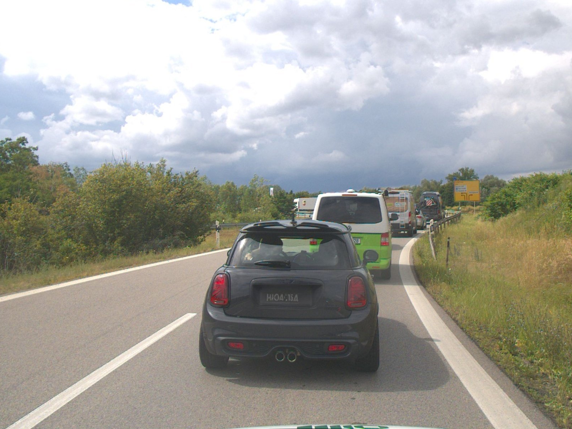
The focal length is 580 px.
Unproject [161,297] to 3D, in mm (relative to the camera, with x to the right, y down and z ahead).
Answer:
(-2210, 1412, 10372)

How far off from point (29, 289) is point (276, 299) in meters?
7.98

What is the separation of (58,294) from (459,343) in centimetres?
740

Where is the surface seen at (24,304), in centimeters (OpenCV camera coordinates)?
(-430, 140, 971)

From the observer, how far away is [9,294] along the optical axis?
10933 millimetres

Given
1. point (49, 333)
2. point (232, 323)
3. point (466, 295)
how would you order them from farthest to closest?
point (466, 295)
point (49, 333)
point (232, 323)

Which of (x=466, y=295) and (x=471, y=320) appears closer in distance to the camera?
(x=471, y=320)

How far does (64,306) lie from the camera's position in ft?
31.2

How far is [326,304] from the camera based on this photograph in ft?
16.8

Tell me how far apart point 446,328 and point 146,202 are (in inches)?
966

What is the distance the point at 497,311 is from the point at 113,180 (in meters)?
22.9

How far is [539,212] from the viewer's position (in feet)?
105

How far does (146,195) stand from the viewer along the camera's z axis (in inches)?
1304

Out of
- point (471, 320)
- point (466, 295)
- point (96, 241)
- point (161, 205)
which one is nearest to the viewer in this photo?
point (471, 320)

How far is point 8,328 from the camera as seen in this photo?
775 centimetres

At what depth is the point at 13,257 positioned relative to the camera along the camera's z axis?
21268 millimetres

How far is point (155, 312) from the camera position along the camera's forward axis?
28.8ft

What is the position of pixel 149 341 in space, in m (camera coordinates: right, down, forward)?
(-1.60, 1.42, 6.85)

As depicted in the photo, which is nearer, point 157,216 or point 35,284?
point 35,284

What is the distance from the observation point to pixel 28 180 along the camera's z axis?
230 feet

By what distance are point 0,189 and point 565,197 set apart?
59.3 m

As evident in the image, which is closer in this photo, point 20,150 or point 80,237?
point 80,237

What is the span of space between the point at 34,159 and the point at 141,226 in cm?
4845
